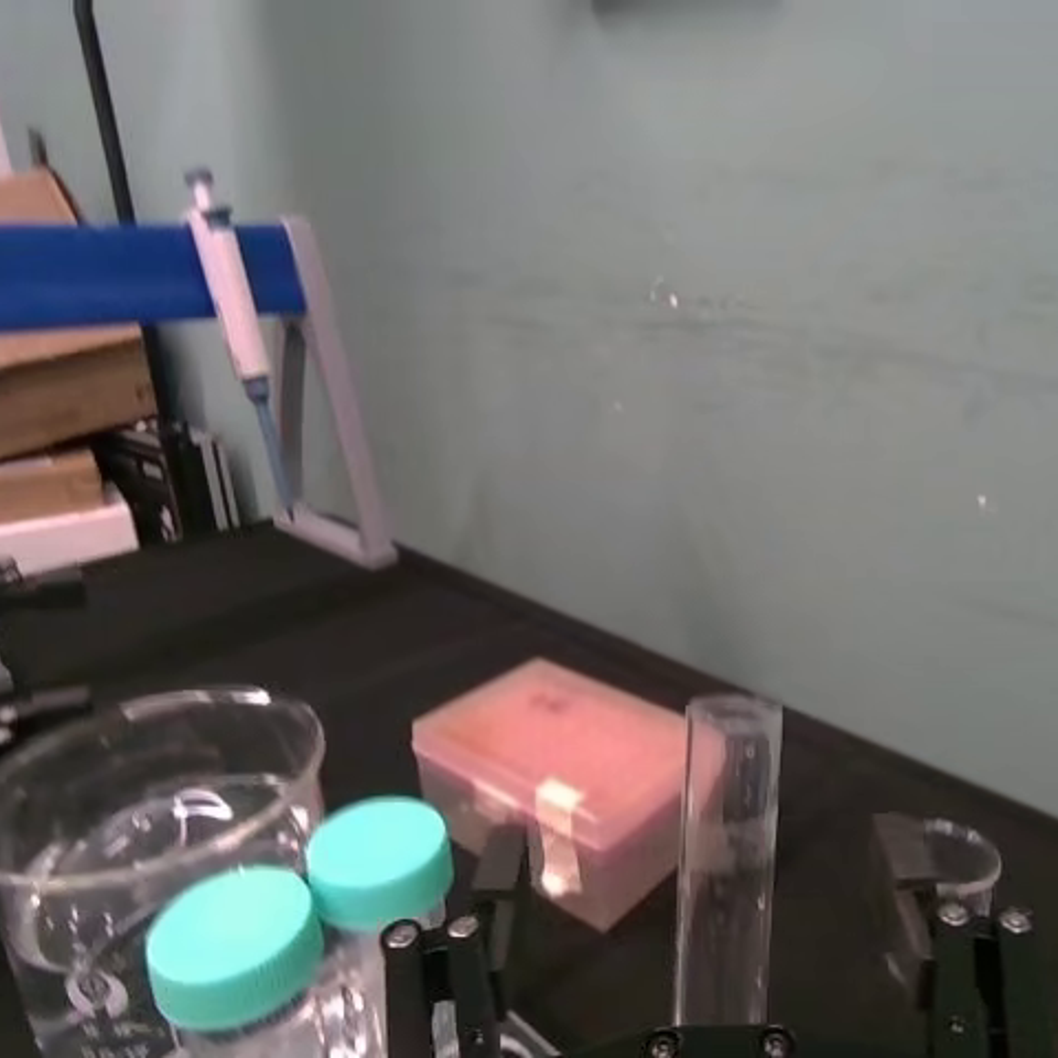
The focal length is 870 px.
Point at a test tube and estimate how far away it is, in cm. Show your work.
Location: (732, 728)
Edge pixels: (679, 857), (772, 863)
Span in the image = sqrt((772 - 679)^2 + (863 - 857)^2) = 93 px
Real span: about 1.7 cm
Distance from the camera = focal length * real span / span in the image = 870 * 1.7 / 93 = 15.9 cm
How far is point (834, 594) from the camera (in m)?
0.811
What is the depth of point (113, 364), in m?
1.671
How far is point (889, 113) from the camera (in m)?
0.654
